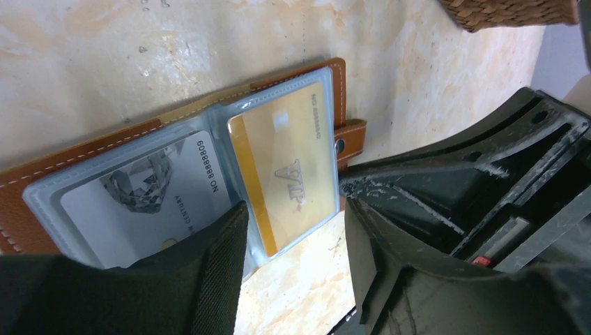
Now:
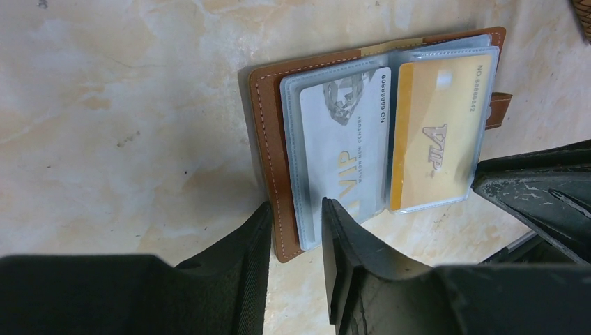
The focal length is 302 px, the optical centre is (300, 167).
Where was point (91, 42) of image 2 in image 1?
out of view
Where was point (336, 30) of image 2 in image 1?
[81, 100]
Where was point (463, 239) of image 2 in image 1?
hidden
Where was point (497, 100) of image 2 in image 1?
[353, 125]
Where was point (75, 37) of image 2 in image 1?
out of view
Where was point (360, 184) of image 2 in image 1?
hidden
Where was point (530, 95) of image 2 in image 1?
[412, 93]
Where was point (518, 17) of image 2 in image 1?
[371, 19]
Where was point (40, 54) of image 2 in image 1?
out of view
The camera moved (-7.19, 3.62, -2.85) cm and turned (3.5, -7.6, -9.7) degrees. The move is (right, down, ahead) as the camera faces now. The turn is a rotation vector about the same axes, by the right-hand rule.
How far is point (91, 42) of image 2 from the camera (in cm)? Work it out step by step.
Same point in image 1: out of view, so can't triangulate
Depth by eye ≈ 9.4 cm
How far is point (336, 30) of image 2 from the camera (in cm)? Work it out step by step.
Same point in image 1: (81, 100)
Lens distortion: small
With the camera's turn undone = (81, 100) rotated by (-3.5, 7.6, 9.7) degrees = (151, 94)
Shift in x = 151 - 336 = -185 px
Pixels from centre = 151 - 300 = -149 px
Depth = (focal length · move right - pixels from centre · move ahead) / shift = (302 · (-7.19) - (-149) · (-2.85)) / (-185) = (-2171.38 - 424.65) / (-185) = -2596.03 / (-185) = 14.0 cm
